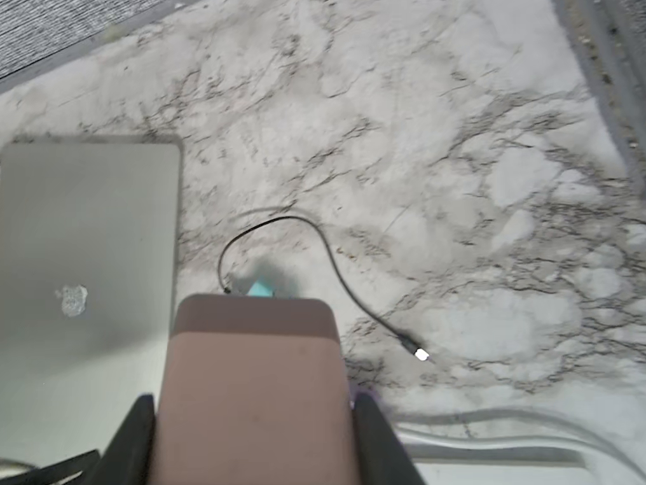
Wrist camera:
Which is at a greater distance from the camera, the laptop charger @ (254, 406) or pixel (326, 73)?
My answer is pixel (326, 73).
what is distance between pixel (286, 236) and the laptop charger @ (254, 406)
About 0.322 meters apart.
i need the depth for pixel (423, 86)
Its depth is about 0.396 meters.
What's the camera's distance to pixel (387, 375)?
It's about 0.403 meters away.
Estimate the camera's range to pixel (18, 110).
Depth: 0.417 meters.
